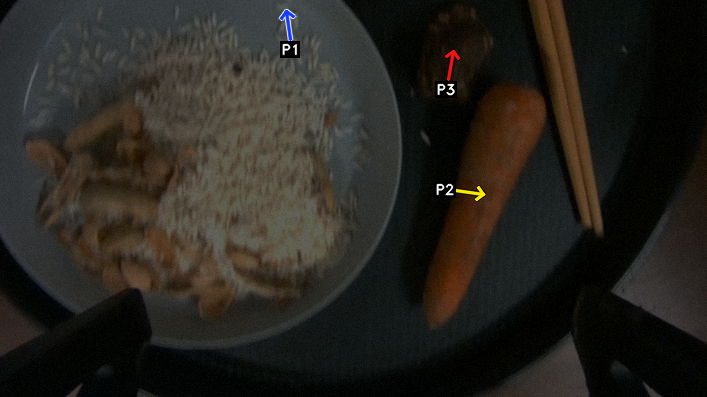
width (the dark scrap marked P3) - 3.0 centimeters
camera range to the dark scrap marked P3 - 19.5 centimeters
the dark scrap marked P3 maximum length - 4.7 centimeters
